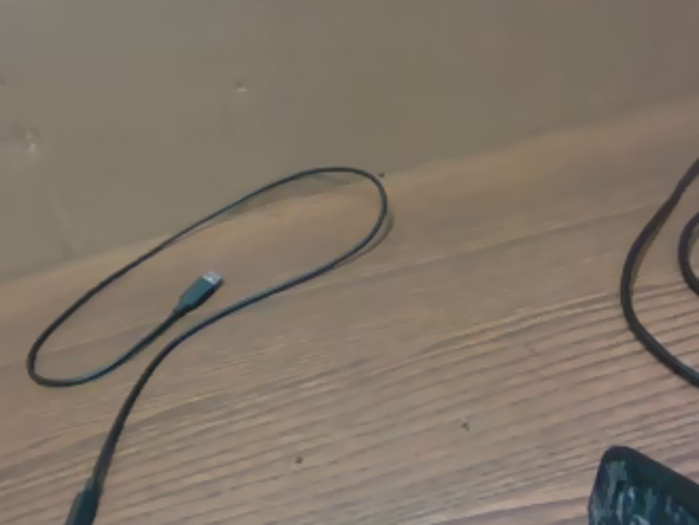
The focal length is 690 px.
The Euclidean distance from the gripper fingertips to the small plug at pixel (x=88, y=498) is 29.8 centimetres.
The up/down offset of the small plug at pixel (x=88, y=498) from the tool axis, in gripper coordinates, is 20.6 centimetres down.
